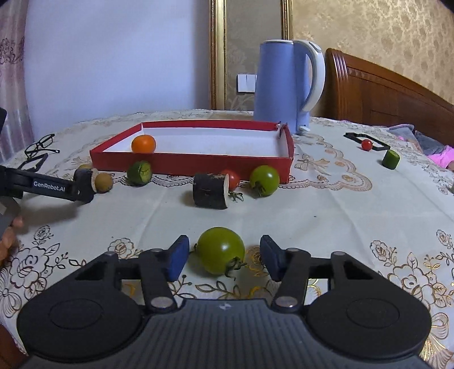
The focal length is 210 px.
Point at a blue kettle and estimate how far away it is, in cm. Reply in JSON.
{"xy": [286, 96], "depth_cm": 43.6}
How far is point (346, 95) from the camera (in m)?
0.91
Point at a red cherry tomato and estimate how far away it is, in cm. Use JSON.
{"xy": [234, 178], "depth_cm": 24.1}
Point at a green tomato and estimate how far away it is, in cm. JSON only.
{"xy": [264, 181], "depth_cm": 22.9}
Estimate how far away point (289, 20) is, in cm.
76.5
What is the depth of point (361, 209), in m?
0.21
